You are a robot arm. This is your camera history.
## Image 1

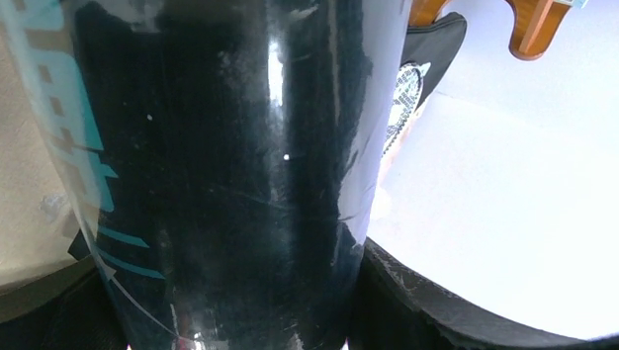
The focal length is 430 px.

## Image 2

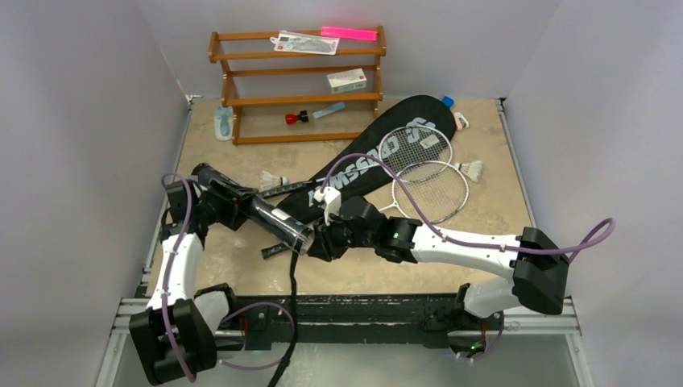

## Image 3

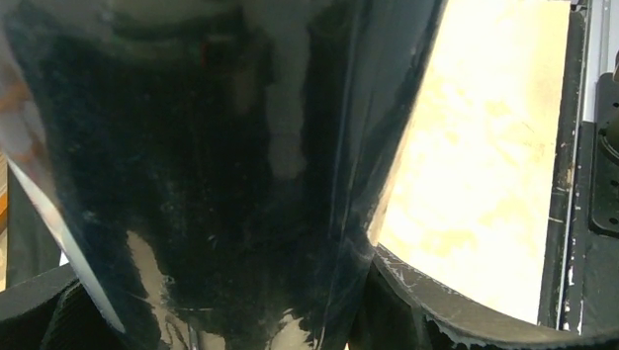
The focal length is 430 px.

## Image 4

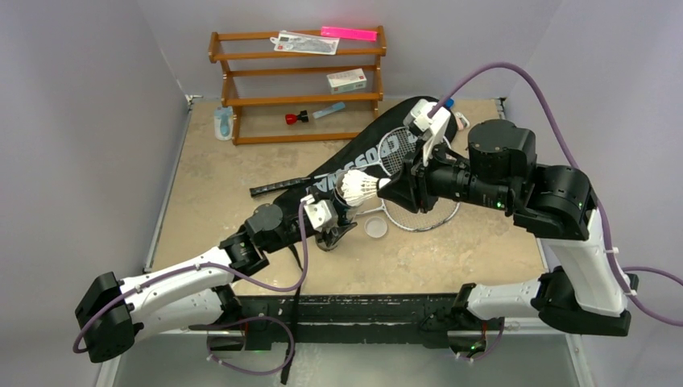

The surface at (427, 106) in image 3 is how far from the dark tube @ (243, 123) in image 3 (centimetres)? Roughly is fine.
47
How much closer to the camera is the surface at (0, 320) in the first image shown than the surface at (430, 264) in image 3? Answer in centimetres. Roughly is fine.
31
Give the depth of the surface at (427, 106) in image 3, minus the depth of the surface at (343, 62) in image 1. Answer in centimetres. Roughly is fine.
42
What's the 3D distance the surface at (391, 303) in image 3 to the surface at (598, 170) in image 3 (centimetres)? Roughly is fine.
39
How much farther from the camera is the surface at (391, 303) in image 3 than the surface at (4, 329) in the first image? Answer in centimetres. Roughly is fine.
4
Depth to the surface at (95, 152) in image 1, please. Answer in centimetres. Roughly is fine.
7
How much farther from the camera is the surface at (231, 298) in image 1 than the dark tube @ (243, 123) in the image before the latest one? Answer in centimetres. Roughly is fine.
4
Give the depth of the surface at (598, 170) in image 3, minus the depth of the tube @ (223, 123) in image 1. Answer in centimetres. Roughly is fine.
34
